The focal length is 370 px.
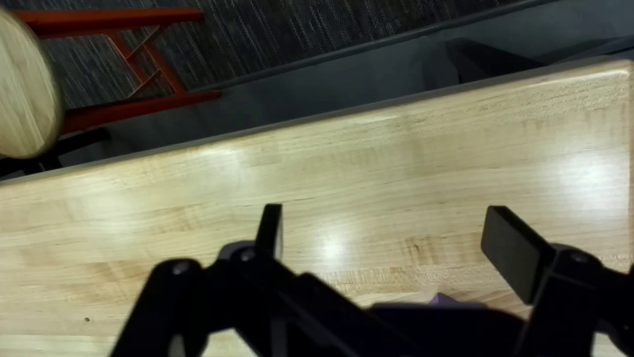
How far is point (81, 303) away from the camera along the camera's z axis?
1.488 ft

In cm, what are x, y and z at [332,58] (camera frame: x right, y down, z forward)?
(4.8, -36.8, 113.1)

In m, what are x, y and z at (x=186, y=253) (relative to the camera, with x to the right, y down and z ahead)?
(-0.131, 0.076, 0.371)

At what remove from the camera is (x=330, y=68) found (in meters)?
1.142

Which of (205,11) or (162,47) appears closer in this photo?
(205,11)

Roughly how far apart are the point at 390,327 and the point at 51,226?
1.524ft

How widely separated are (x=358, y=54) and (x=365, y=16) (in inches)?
4.22

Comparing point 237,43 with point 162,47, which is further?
point 162,47

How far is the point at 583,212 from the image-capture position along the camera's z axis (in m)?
0.250

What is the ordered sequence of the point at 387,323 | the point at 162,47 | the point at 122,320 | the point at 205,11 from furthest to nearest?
the point at 162,47 > the point at 205,11 > the point at 122,320 > the point at 387,323

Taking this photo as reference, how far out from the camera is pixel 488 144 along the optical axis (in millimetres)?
252

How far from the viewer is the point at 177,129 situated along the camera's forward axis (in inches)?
54.63

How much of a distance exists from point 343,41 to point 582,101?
956 millimetres

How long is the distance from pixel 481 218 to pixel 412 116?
9.3cm

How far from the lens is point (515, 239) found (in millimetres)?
136

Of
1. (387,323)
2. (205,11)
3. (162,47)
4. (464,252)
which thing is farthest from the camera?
(162,47)

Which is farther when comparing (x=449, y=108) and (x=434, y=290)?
(x=434, y=290)

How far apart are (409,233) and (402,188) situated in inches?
1.52

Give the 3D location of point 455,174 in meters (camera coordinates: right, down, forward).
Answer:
(0.100, -0.003, 0.265)

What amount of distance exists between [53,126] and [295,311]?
2.768 feet

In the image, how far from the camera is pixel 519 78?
0.239 metres

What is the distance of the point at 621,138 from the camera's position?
0.228 m

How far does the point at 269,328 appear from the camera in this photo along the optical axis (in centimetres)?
9.7
